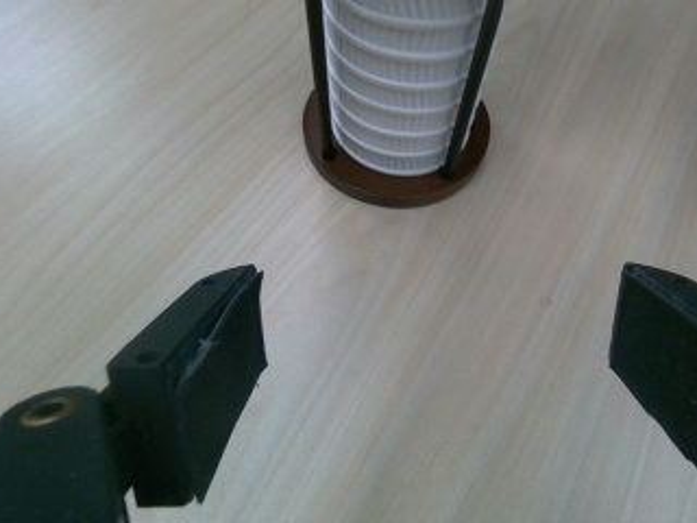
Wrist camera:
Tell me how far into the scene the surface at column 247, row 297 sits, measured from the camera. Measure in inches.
3.7
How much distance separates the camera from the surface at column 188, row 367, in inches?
2.9
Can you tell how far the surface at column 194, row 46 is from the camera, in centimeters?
31.1
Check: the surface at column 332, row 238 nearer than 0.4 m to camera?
yes
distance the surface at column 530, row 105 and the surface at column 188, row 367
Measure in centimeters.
28.4
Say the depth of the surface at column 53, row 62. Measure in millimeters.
302
